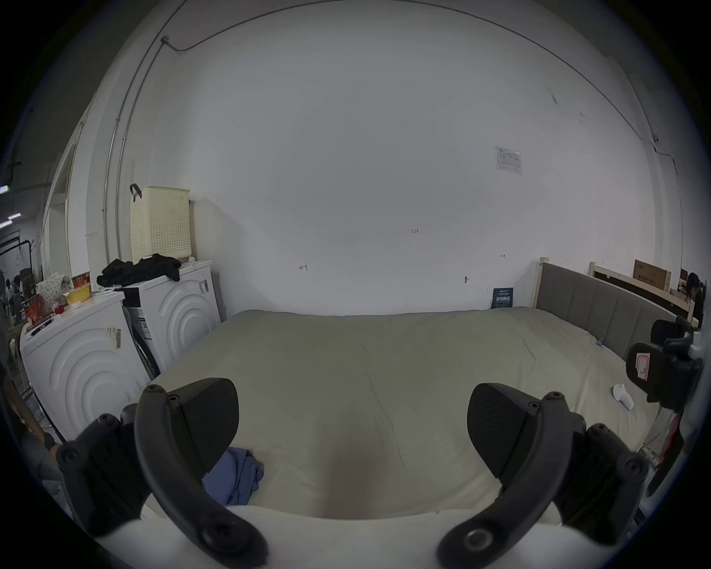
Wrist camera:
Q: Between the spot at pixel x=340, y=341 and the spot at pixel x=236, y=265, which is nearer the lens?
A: The spot at pixel x=340, y=341.
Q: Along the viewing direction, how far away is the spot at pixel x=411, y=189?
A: About 106.8 cm.
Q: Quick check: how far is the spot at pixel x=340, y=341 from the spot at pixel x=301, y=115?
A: About 129.4 cm.
